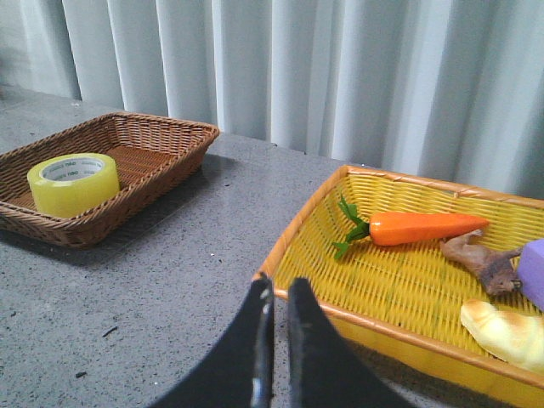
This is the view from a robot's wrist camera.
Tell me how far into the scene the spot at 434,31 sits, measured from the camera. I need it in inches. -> 24.5 inches
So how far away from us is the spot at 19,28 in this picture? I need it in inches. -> 42.0 inches
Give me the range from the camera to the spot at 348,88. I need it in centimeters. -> 71.7 centimeters
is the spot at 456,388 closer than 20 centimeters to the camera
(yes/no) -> no
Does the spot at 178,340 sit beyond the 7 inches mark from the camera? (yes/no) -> yes
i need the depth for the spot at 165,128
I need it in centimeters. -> 73.7 centimeters
